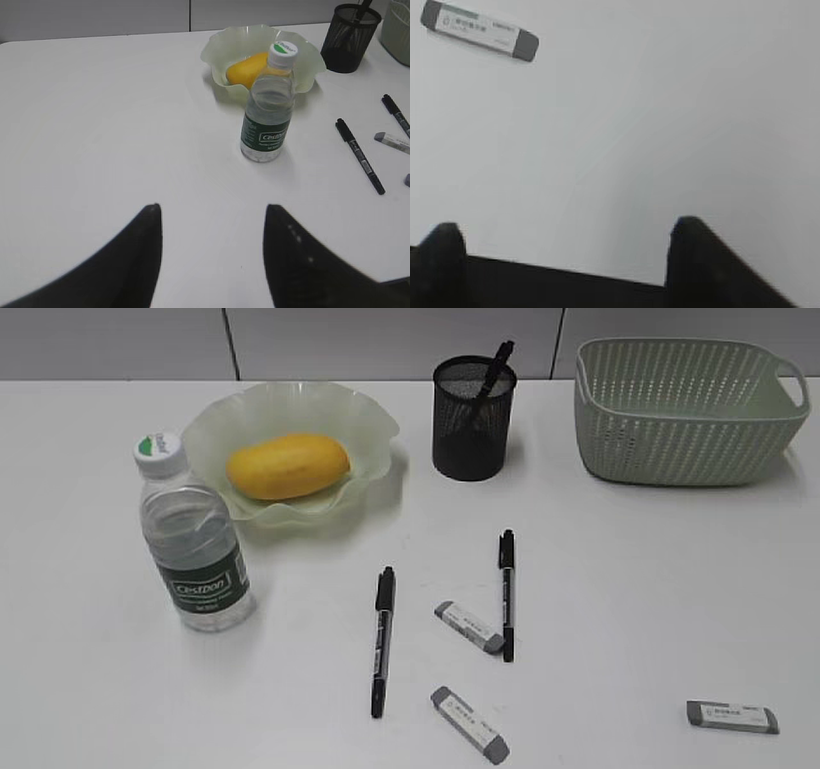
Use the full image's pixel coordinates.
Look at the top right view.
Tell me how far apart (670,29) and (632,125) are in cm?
6.0

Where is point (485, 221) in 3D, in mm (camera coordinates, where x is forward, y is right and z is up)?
(318, -69, -37)

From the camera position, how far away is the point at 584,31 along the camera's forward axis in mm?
332

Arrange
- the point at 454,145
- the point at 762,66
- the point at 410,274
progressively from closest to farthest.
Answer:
the point at 410,274
the point at 454,145
the point at 762,66

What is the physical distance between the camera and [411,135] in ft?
1.029

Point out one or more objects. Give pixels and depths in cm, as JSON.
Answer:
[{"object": "eraser", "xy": [481, 31], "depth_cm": 31.5}]

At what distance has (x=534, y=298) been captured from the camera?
0.324 meters

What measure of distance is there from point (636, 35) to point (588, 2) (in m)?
0.033

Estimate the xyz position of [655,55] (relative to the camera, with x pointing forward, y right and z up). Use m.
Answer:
(0.339, 0.023, 0.056)

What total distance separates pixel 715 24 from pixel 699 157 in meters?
0.077

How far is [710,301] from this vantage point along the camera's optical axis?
3.77 inches

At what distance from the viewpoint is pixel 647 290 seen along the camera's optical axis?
333 millimetres

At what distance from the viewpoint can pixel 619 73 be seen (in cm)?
33.5

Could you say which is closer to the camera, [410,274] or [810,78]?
[410,274]

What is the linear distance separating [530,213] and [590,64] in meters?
0.089

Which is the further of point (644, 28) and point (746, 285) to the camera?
point (644, 28)

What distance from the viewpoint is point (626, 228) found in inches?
13.02

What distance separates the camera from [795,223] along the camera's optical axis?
1.140 feet
